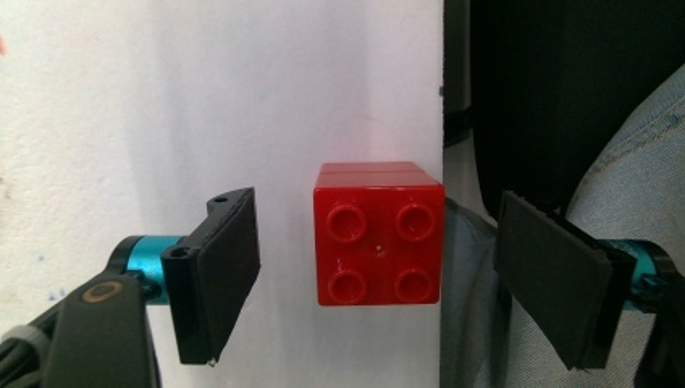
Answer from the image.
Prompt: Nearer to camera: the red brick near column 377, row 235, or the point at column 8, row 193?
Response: the red brick near column 377, row 235

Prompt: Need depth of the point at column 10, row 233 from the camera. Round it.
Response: about 14 cm

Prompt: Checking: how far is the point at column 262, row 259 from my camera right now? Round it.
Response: about 14 cm

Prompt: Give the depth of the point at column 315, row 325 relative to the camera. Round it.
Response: about 14 cm

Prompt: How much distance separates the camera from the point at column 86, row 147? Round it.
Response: about 13 cm

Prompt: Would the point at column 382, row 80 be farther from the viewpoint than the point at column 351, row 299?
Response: yes

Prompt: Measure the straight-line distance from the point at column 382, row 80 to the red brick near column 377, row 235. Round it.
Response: about 6 cm

